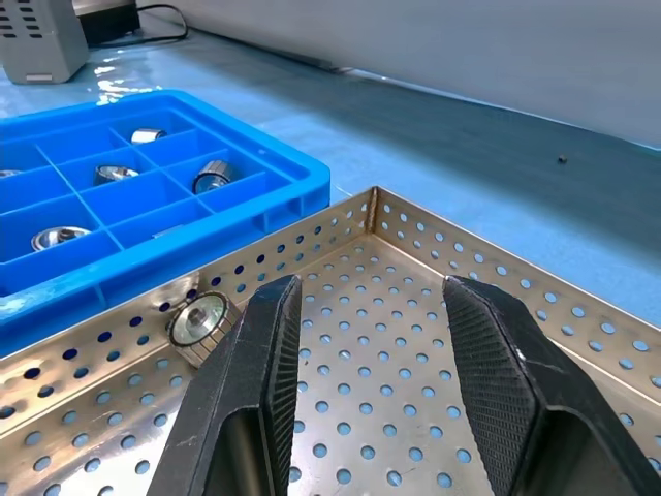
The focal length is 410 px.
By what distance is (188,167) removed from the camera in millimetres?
304

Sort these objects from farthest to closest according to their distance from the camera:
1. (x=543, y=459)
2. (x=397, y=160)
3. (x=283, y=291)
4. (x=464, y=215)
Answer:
(x=397, y=160), (x=464, y=215), (x=283, y=291), (x=543, y=459)

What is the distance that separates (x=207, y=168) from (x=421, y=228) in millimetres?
159

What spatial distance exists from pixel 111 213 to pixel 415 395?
0.228 metres

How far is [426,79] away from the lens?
56.8cm

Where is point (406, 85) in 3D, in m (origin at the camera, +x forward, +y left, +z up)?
(0.606, -0.121, 0.249)

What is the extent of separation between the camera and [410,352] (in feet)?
0.696

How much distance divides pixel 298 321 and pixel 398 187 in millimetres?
280

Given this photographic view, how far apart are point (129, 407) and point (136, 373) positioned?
0.018 metres

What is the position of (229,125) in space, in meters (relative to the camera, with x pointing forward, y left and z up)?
(0.317, 0.076, 0.098)

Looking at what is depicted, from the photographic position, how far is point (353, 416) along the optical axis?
18.3 centimetres

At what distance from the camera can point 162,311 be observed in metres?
0.202

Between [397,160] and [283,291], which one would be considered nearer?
[283,291]

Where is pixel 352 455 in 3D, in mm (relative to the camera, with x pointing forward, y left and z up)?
(169, -11, -86)

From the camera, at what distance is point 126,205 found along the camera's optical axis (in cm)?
28.2

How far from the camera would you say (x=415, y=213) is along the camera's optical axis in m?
0.264

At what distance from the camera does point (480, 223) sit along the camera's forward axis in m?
0.305

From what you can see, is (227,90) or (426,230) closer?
(426,230)

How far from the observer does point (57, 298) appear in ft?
0.532

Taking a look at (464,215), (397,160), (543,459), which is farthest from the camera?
(397,160)

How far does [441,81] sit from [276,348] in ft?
1.877

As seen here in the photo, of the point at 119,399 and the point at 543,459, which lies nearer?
the point at 543,459

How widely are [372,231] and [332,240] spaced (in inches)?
1.53
